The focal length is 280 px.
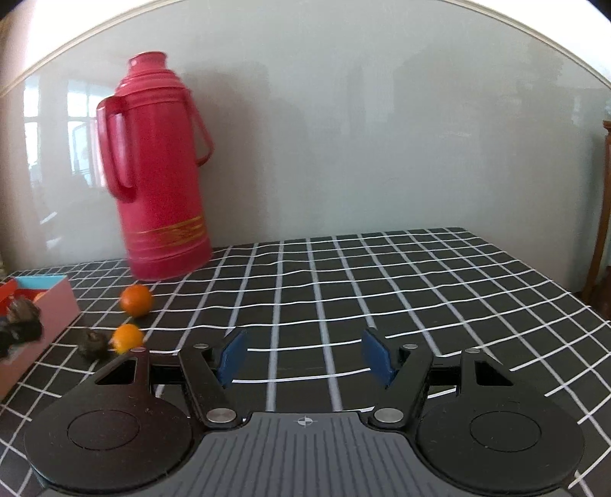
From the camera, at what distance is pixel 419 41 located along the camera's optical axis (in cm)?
40.8

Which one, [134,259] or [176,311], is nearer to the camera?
[176,311]

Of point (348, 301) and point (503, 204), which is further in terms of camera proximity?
point (503, 204)

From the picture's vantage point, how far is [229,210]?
0.514 meters

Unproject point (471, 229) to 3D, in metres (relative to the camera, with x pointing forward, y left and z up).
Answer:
(0.549, -0.371, 0.074)

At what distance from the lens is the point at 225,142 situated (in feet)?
1.542

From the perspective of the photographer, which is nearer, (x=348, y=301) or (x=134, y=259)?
(x=348, y=301)

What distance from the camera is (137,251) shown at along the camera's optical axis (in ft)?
1.264

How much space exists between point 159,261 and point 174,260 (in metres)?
0.023

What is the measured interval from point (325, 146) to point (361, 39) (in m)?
0.236

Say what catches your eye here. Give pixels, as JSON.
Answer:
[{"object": "held mangosteen", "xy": [23, 312]}, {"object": "box", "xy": [46, 325]}]

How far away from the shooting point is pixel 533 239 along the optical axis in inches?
22.33

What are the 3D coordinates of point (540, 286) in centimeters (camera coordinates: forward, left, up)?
(28.7, -32.2, -3.1)

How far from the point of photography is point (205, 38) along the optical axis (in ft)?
1.286

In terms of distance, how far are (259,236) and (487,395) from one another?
501 mm

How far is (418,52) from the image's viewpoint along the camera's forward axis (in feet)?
1.370

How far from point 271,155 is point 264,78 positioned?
0.489ft

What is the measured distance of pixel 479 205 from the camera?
53.2 cm
